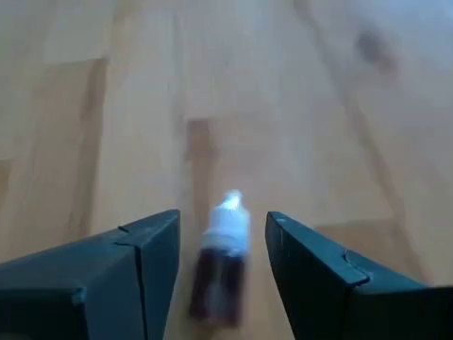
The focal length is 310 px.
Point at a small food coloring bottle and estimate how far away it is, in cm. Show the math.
Location: (220, 260)
Edge pixels: (199, 254), (247, 261)
Span in the image = sqrt((247 - 199)^2 + (261 - 254)^2) = 49 px
True span: about 1.9 cm
Distance from the camera = focal length * true span / span in the image = 310 * 1.9 / 49 = 12.0 cm
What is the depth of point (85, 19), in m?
0.224
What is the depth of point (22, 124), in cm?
17.5
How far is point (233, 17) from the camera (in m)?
0.213
